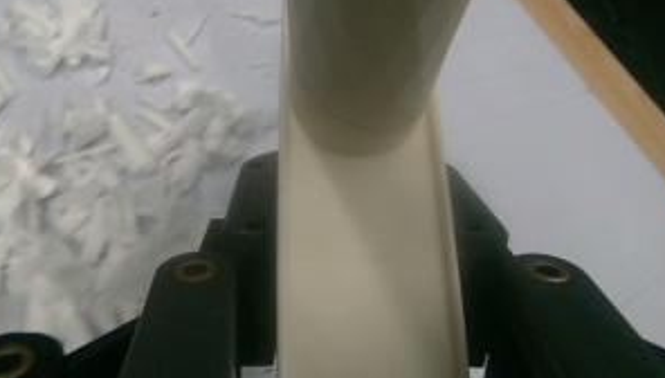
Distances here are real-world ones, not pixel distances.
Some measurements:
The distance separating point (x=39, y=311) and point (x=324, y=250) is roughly 127 mm.
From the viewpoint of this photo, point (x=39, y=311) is 157 mm away.
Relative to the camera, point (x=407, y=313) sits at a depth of 75 mm.
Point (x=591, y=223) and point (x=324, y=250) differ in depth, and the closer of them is point (x=324, y=250).
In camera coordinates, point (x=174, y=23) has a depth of 241 mm.
